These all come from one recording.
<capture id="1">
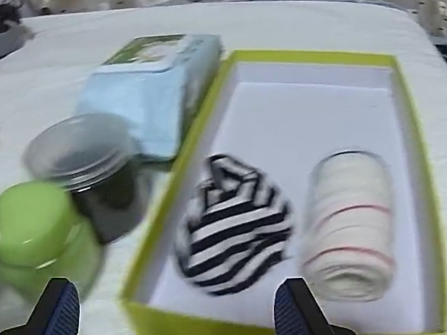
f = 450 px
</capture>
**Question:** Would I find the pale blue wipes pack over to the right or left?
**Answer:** left

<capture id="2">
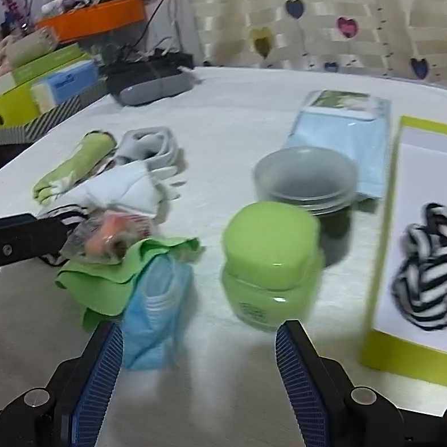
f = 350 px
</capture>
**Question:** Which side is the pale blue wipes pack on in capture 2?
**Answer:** right

